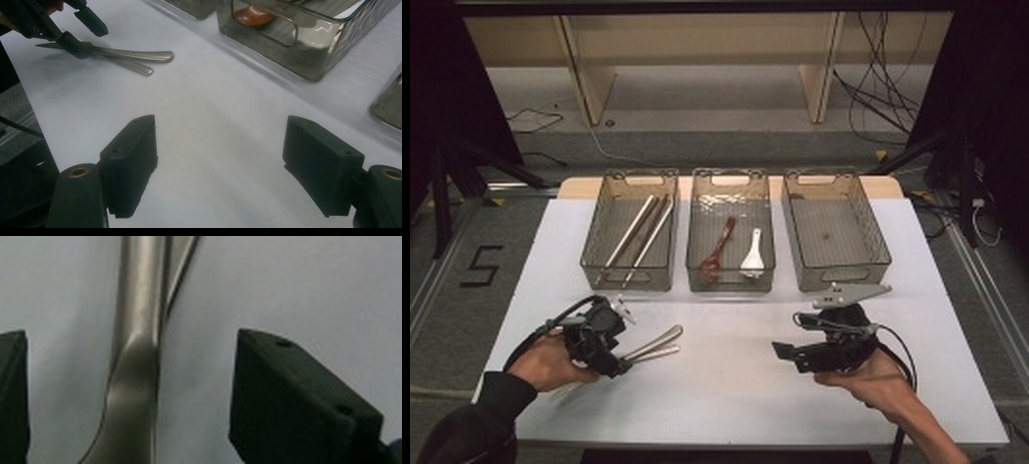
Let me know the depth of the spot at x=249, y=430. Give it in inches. 3.8 inches
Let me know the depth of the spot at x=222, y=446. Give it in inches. 5.1 inches
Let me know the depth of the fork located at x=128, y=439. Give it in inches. 4.2 inches
